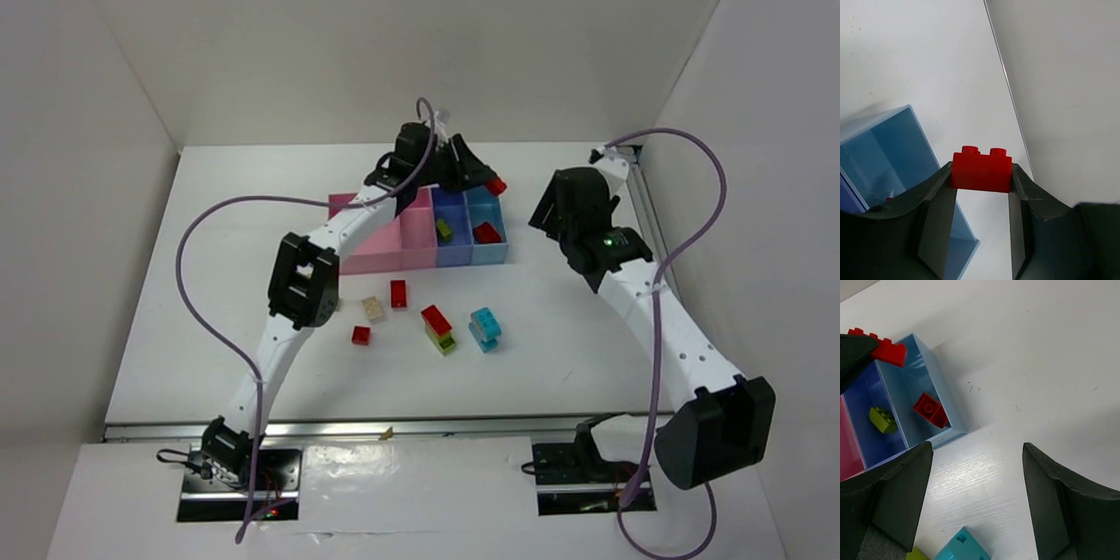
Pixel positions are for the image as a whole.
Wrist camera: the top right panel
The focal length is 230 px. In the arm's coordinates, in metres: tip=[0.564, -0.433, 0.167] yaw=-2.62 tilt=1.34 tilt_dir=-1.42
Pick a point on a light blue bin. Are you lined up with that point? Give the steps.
Light blue bin: pixel (889, 157)
Going straight down, the gripper lands at: (863, 177)
Error right in the picture ≈ 0.022 m
Error up in the picture ≈ 0.023 m
Picture right, in the arm's axes = (cos(yaw), sin(yaw)) = (cos(-2.62), sin(-2.62)) = (-0.867, -0.498)
Picture up, in the arm's axes = (-sin(yaw), cos(yaw)) = (0.498, -0.867)
Move = error right × picture right + error up × picture up = 0.022 × (-0.867, -0.498) + 0.023 × (0.498, -0.867) = (-0.008, -0.031) m
Target = tip + move = (0.564, -0.433) + (-0.008, -0.031) = (0.556, -0.464) m
Length of the move = √((-0.008)² + (-0.031)²) = 0.032 m
Lined up (within 0.02 m)? 0.032 ≥ 0.02, so no
